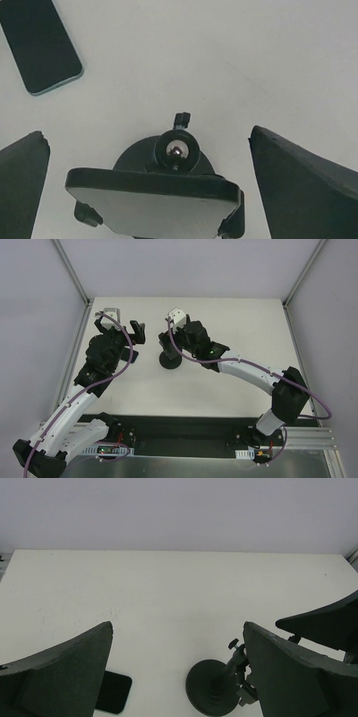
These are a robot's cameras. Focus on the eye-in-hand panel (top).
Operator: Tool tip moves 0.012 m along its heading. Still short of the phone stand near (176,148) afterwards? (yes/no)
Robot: yes
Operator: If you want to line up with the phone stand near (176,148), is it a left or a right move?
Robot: right
